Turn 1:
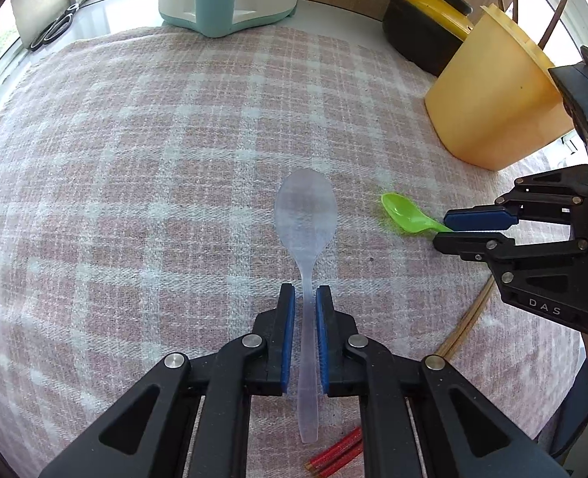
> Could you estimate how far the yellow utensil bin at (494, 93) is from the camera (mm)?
Looks like 124 mm.
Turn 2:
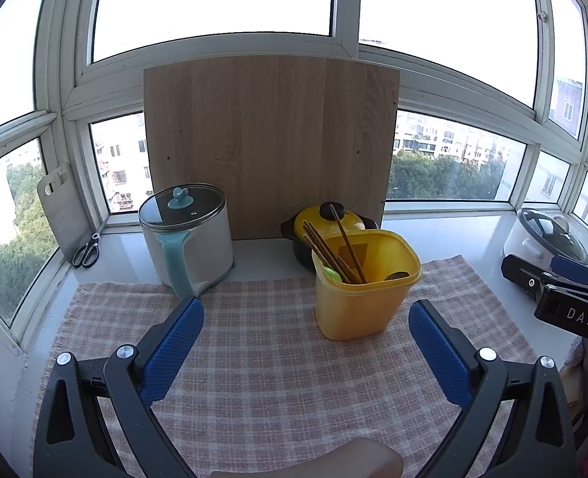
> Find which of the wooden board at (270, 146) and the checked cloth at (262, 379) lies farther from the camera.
The wooden board is further away.
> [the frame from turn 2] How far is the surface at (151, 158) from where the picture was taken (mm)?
It's 463 mm away.
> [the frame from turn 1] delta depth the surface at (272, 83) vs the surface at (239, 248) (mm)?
Approximately 39 mm.
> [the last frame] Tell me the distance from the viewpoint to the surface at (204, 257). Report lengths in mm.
Somewhere near 416 mm.
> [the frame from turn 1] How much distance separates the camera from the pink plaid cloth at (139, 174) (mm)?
Its depth is about 132 mm.
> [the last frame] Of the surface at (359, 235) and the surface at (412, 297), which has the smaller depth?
It looks like the surface at (359, 235) is nearer.
